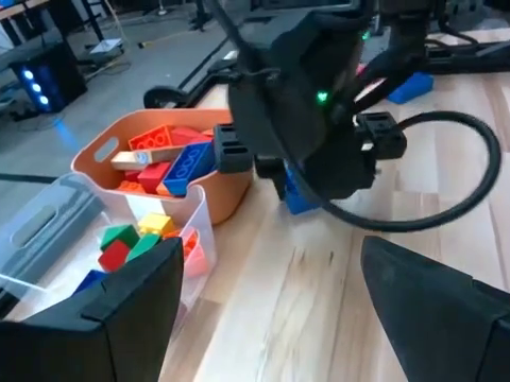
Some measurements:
- If the gripper must move away from the red block at <153, 174>, should it shift right or left in this view? Return JSON.
- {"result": "right"}
- Gust hitting the red block at <153, 174> on its centre-facing side: would it move left or right in the photo? Return JSON.
- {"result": "left"}
- Starting from the middle of the photo, should the arm slide right or left to touch the small green block at <122, 232>? Return JSON.
- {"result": "left"}
- After a pan to centre the small green block at <122, 232> that goes twice as far as needed, on which side of centre does the small green block at <122, 232> end up, right or left? Return JSON.
- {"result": "right"}
